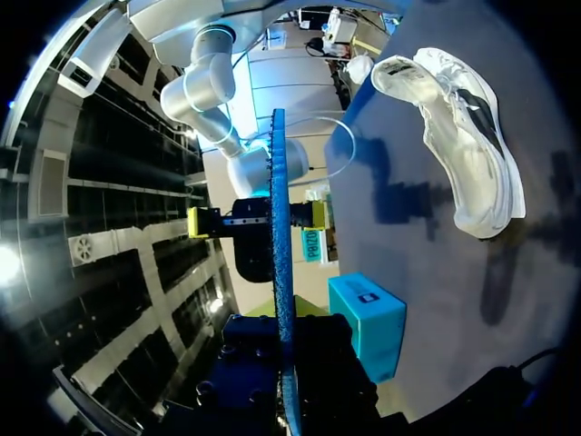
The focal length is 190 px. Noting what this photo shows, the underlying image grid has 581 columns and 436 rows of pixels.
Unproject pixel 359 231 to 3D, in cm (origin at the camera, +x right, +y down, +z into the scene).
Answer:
(27.3, 3.4, 70.4)

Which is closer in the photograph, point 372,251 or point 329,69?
point 372,251

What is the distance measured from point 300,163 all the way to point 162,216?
546.4 cm

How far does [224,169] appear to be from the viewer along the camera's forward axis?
2.103 meters

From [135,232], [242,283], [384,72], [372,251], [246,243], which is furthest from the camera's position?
[135,232]

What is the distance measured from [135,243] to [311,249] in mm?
4246

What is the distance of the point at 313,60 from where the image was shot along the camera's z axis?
77.69 inches

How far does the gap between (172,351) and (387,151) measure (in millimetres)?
6172

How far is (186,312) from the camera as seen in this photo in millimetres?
4804

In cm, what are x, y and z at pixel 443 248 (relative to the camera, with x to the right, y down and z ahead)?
(29.2, 4.9, 27.4)

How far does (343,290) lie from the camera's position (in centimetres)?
60.3

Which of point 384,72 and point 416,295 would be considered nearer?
point 384,72

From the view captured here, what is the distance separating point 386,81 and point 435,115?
77 millimetres

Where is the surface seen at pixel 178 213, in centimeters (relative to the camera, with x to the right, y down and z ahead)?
(-338.3, -26.1, 518.8)

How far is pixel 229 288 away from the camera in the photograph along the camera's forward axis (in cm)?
664.9

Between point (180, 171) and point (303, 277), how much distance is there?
5.124 metres

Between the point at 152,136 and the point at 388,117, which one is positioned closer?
the point at 388,117

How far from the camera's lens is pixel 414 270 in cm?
37.3

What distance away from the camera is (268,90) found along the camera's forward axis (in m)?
2.022

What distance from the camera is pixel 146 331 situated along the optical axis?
10.350ft

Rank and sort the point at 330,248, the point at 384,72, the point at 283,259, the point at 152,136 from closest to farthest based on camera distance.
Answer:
the point at 283,259 < the point at 384,72 < the point at 330,248 < the point at 152,136

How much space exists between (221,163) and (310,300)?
87.64 inches

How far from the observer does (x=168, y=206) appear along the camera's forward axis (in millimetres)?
4794
